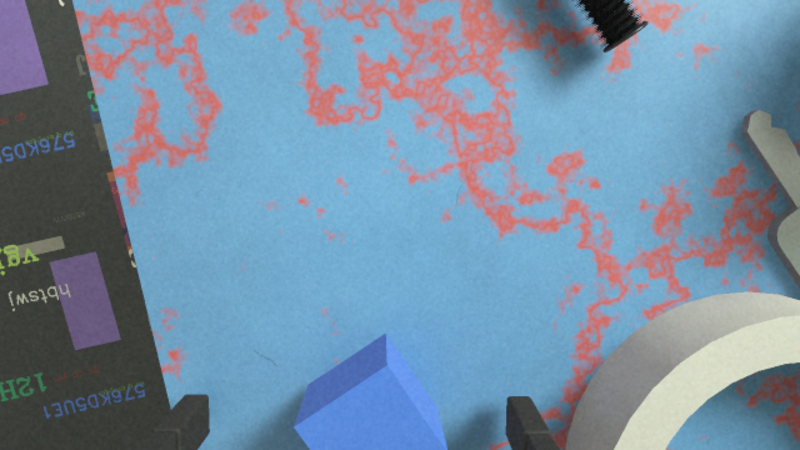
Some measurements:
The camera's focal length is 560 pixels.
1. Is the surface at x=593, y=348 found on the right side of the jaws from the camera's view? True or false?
true
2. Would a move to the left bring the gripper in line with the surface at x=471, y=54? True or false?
false
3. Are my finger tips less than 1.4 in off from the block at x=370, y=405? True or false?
true
